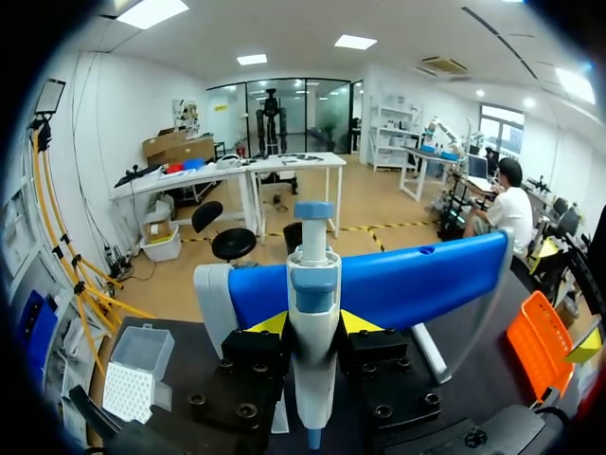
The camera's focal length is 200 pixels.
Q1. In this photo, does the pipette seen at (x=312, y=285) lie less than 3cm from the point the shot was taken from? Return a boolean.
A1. False

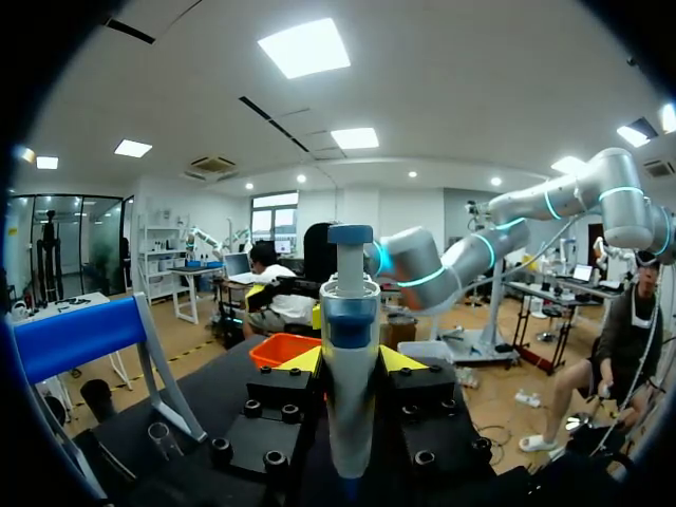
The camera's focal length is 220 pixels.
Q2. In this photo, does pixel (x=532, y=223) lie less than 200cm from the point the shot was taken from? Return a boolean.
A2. False

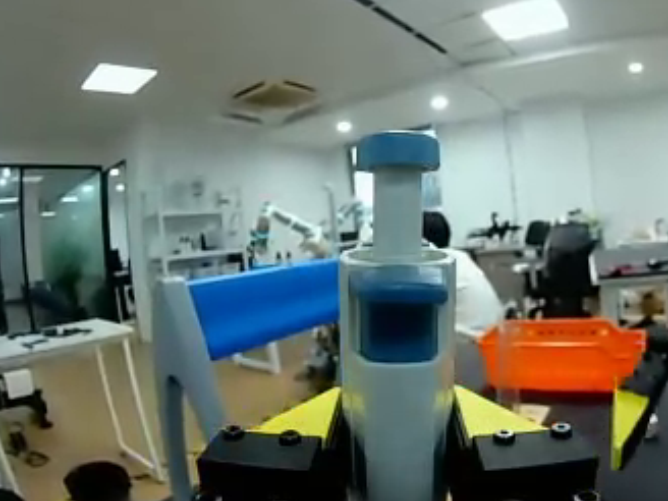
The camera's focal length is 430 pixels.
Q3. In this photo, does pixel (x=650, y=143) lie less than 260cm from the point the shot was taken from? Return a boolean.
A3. False

